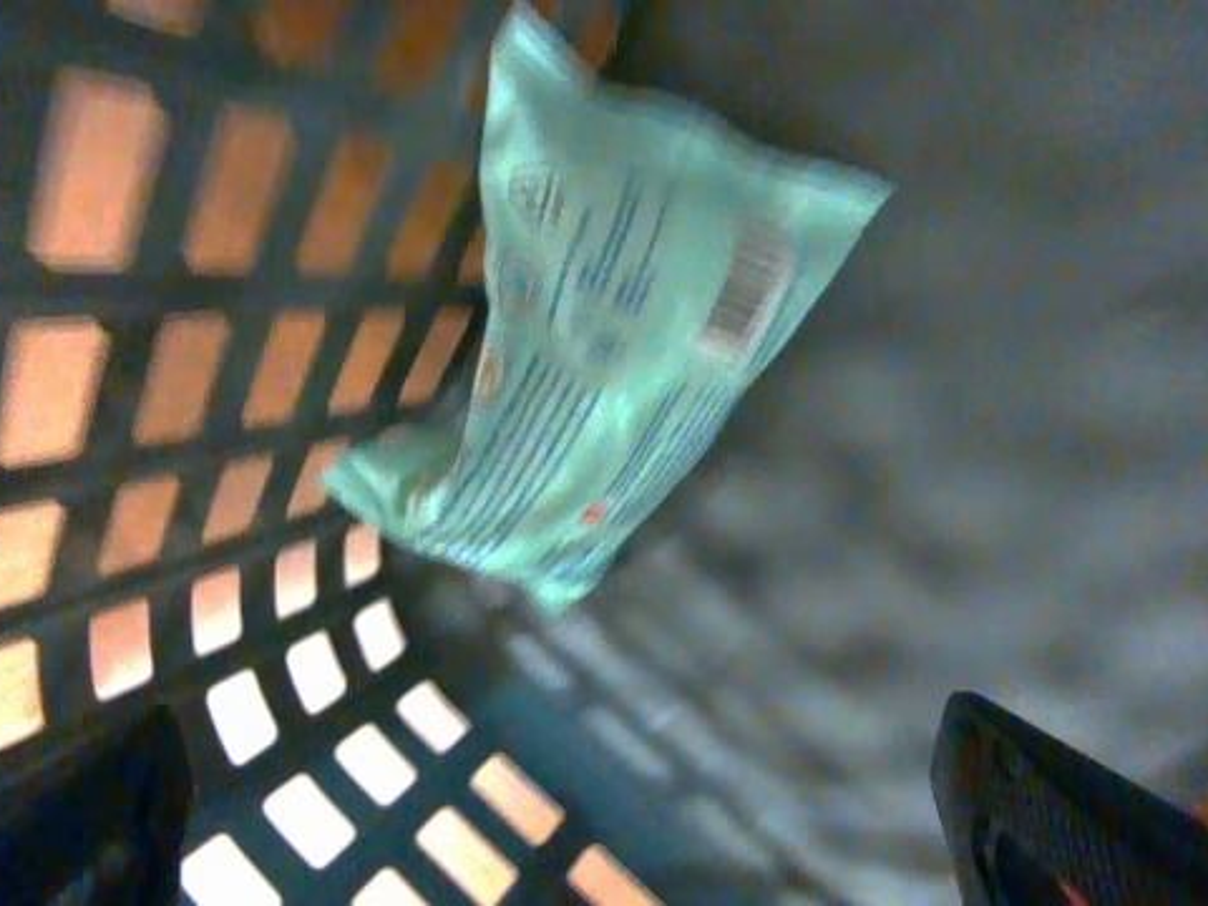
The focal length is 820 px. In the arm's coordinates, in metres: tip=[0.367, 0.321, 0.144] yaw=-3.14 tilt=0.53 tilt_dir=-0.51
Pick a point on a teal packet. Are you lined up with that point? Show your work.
Teal packet: pixel (675, 235)
Going straight down, the gripper lands at: (784, 514)
Error right in the image ≈ -0.017 m
Error up in the image ≈ 0.062 m
Image right, in the arm's axes = (cos(yaw), sin(yaw)) = (cos(-3.14), sin(-3.14)) = (-1.000, -0.002)
Image up, in the arm's axes = (-sin(yaw), cos(yaw)) = (0.002, -1.000)
Move = error right × image right + error up × image up = -0.017 × (-1.000, -0.002) + 0.062 × (0.002, -1.000) = (0.017, -0.062) m
Target = tip + move = (0.367, 0.321) + (0.017, -0.062) = (0.384, 0.259) m
Distance to move = √(0.017² + (-0.062)²) = 0.064 m
Lined up (within 0.02 m)? 0.064 ≥ 0.02, so no
